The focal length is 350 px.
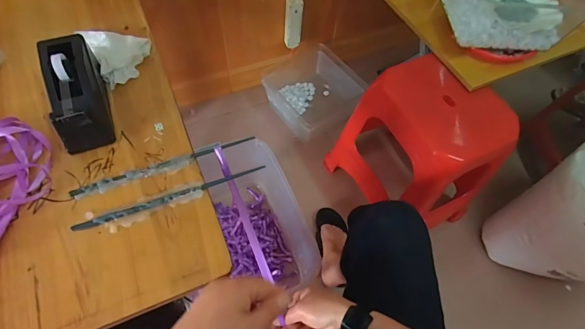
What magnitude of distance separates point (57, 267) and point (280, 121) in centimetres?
106.6

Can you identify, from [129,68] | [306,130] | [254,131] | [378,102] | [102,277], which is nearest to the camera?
[102,277]

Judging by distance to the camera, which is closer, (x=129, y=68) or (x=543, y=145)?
(x=129, y=68)

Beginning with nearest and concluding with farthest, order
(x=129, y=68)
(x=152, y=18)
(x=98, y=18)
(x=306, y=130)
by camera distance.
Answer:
(x=129, y=68), (x=98, y=18), (x=152, y=18), (x=306, y=130)

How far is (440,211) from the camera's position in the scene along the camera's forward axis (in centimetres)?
125.1

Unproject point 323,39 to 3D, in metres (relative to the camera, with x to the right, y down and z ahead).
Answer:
(0.132, -0.528, 1.467)

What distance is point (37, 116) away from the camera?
0.473m

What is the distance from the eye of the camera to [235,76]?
1.353m

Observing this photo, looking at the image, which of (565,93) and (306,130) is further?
(565,93)

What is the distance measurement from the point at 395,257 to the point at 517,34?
2.212 ft

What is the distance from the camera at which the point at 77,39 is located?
47.9cm

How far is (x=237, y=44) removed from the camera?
125.2cm

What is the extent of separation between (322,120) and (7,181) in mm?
1054

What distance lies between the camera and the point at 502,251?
3.748 ft

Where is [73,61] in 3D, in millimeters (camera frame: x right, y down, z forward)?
(-289, -136, 459)

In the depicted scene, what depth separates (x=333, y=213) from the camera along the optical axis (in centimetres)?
119.3

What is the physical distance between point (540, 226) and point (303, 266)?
704 mm

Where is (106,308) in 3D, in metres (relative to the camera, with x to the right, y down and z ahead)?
(-0.199, 0.155, 0.373)

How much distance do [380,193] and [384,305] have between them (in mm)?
470

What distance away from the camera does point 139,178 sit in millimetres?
445

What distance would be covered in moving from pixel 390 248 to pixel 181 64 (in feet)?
3.091

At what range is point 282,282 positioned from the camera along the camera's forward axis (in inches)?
42.49

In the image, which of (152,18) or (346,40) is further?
(346,40)
